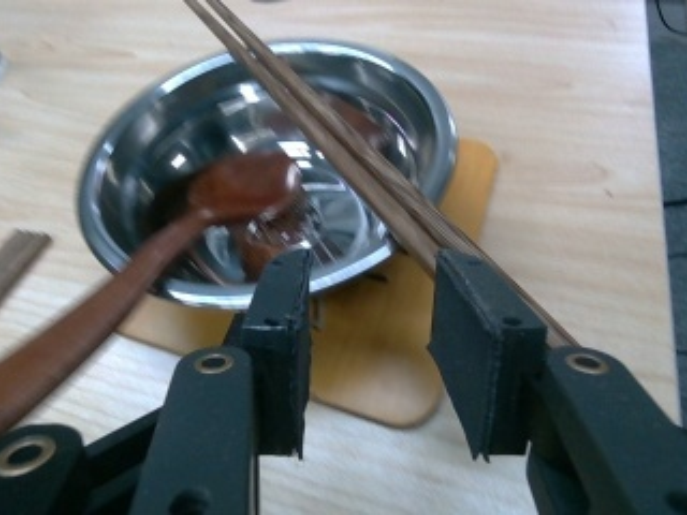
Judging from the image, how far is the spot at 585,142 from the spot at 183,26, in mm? Roughly 276 millimeters.
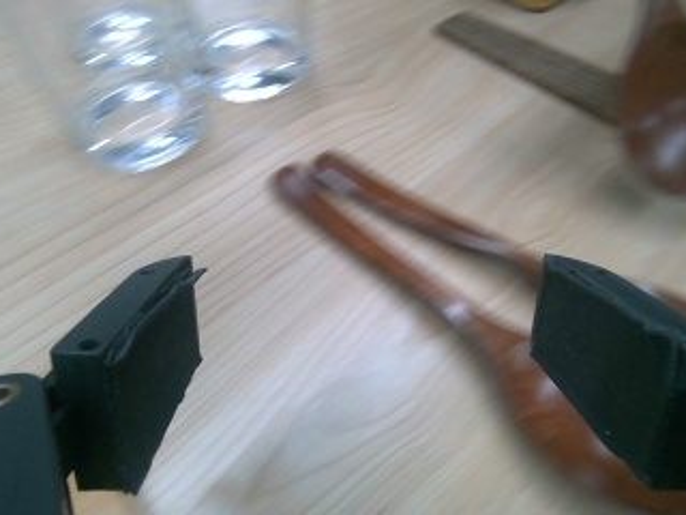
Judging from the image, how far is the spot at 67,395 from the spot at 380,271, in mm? Roughly 134 millimeters.
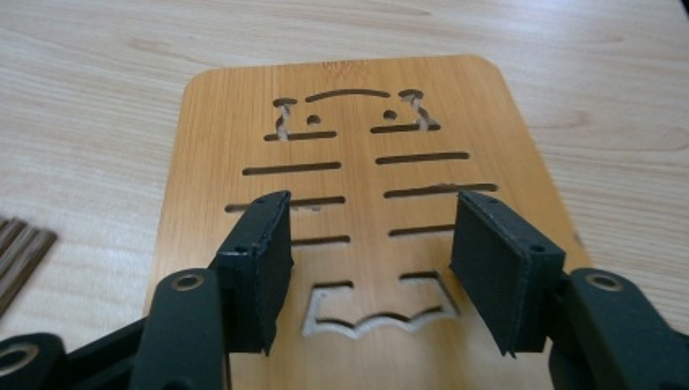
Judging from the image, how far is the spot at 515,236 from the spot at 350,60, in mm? Roughly 123 millimeters.
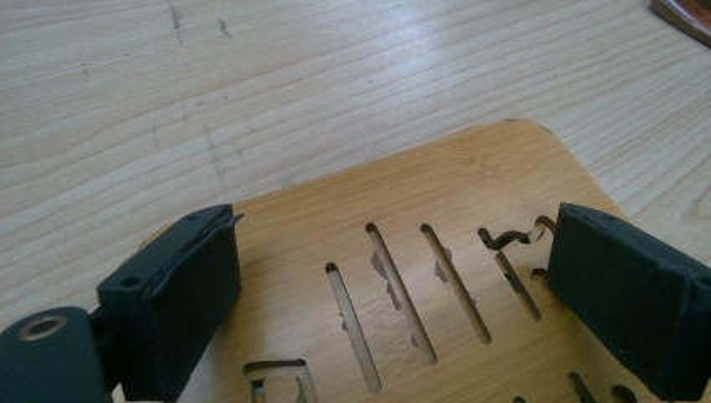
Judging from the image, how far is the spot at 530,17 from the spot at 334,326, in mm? Roughly 173 millimeters.
